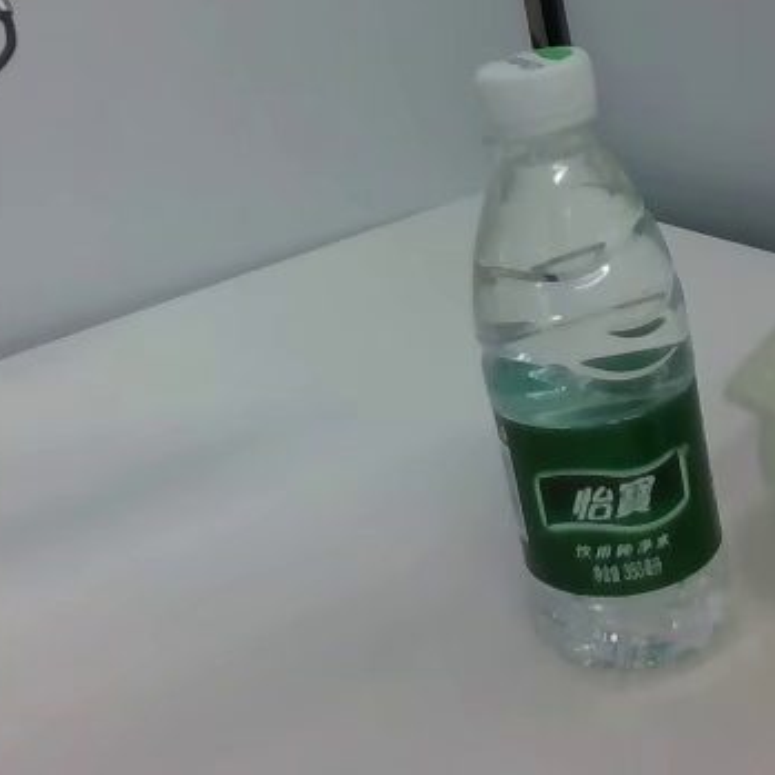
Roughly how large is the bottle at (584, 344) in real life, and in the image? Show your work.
True span ≈ 17.9 cm
Endpoints: (538, 53), (636, 667)
Span in the image = sqrt((636 - 538)^2 + (667 - 53)^2) = 622 px
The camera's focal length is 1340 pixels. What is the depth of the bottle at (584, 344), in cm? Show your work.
Depth = focal length * true span / span in the image = 1340 * 17.9 / 622 = 38.6 cm
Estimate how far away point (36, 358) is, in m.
0.785
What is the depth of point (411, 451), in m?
0.566
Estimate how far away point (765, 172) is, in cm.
73.6
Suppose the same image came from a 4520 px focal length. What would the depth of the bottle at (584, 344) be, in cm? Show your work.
Depth = focal length * true span / span in the image = 4520 * 17.9 / 622 = 130.1 cm
